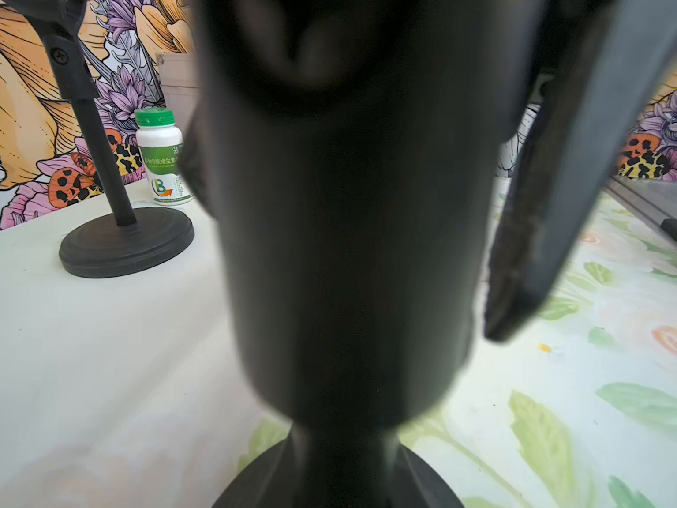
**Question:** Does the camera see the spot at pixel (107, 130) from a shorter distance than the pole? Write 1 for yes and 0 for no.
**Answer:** 0

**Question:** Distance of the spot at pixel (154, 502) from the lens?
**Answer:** 135 mm

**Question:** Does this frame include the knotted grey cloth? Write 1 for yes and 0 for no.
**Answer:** 0

